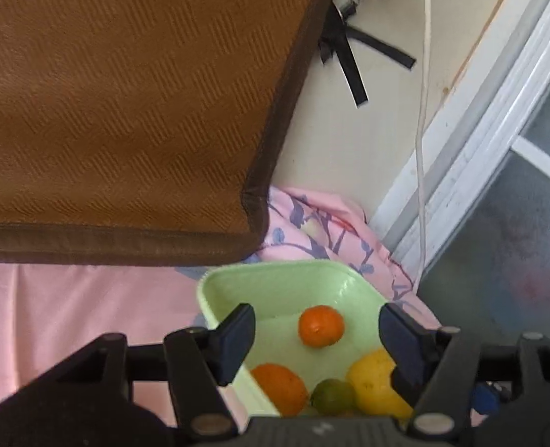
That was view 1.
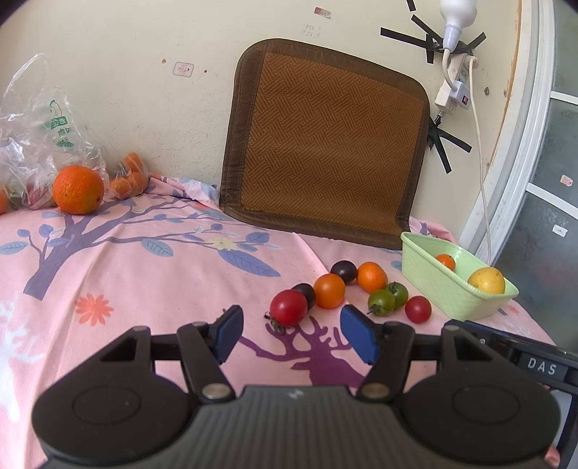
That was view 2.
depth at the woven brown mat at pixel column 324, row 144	17.7 inches.
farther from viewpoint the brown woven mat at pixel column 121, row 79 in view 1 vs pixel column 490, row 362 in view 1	The brown woven mat at pixel column 121, row 79 in view 1.
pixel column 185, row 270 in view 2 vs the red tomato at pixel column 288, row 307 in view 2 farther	Pixel column 185, row 270 in view 2.
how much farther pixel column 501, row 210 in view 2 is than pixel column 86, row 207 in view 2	11.8 inches.
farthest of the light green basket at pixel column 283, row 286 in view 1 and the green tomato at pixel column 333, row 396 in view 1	The light green basket.
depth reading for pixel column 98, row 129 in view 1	12.4 inches.
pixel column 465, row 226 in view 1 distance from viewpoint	20.1 inches.
